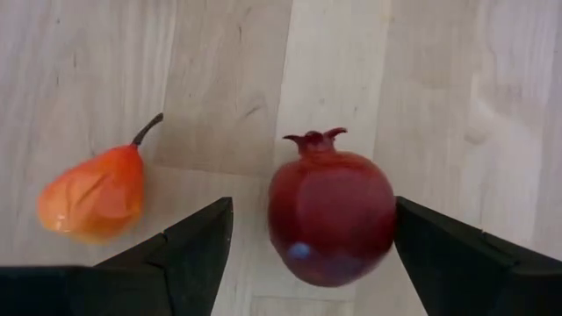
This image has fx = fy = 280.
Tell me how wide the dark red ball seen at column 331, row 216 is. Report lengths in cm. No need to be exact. About 4 centimetres across.
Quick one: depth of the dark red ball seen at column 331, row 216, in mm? Depth: 91 millimetres.
